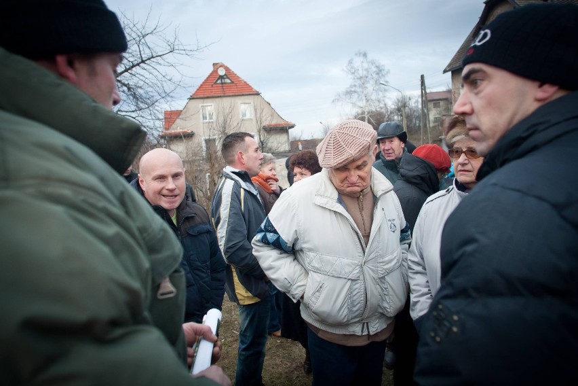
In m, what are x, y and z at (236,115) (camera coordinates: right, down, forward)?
(-4.18, -6.12, 27.66)

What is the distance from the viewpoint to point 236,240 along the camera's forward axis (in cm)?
317

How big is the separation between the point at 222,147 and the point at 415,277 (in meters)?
2.59

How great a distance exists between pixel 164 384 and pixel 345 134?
2.03m

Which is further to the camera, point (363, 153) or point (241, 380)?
point (241, 380)

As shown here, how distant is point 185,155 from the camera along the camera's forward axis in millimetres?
12969

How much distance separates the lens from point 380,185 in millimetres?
2584

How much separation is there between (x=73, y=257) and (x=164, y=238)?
36 centimetres

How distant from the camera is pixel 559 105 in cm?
110

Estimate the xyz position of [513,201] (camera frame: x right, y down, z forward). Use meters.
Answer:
(0.63, 0.02, 0.97)

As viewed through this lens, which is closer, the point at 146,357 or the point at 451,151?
the point at 146,357

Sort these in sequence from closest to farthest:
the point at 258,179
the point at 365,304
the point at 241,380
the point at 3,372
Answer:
1. the point at 3,372
2. the point at 365,304
3. the point at 241,380
4. the point at 258,179

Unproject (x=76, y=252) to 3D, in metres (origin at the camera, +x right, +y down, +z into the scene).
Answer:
(-0.39, 0.11, 0.63)

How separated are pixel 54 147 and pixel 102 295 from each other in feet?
1.06

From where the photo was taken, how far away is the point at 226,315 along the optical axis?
5.23 meters

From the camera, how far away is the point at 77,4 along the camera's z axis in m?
0.93

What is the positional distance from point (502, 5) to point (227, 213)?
78.7 feet

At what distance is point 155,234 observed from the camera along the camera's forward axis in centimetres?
95

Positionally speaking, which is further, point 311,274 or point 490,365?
point 311,274

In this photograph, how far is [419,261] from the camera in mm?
2330

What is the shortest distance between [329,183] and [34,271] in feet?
6.71

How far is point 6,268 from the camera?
23.5 inches

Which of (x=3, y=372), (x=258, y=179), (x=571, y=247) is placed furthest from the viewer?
(x=258, y=179)
